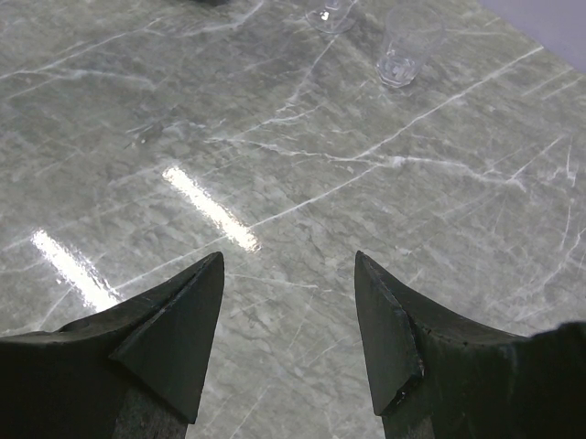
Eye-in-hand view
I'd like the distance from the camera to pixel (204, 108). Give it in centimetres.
Somewhere near 41.3 cm.
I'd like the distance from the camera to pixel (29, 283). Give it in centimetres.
Somewhere near 34.5 cm.
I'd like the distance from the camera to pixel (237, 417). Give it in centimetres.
Somewhere near 32.2 cm.
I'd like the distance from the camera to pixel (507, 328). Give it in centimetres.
Somewhere near 35.9 cm.
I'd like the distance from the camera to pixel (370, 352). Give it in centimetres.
Somewhere near 11.3 cm.
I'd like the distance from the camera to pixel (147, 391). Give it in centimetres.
Somewhere near 7.8 cm.
